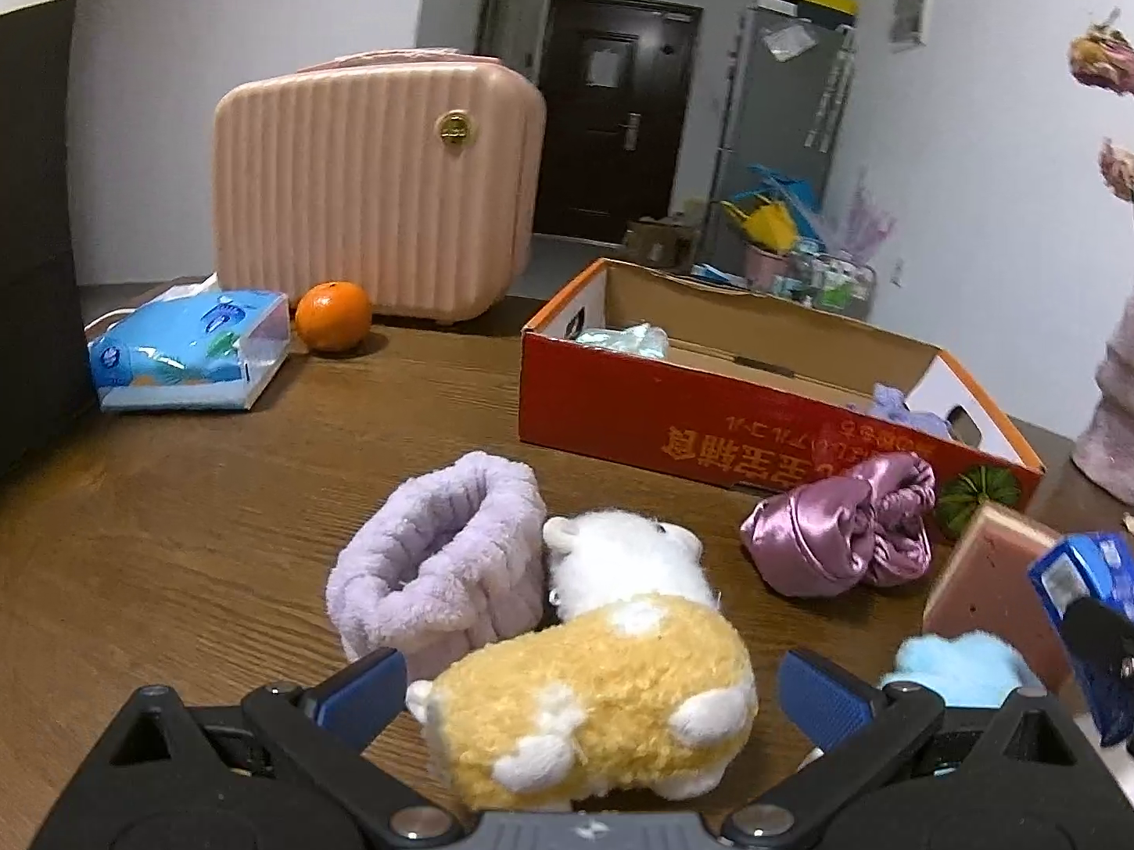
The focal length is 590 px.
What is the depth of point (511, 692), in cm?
15.1
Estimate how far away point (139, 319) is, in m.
0.315
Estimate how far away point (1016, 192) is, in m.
0.931
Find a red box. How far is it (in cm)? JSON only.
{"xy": [707, 416], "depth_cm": 31.5}
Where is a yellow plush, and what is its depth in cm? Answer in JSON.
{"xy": [589, 712], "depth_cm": 15.3}
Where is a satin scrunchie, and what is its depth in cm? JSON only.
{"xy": [841, 524], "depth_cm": 24.2}
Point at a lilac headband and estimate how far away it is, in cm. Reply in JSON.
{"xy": [434, 572], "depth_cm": 18.3}
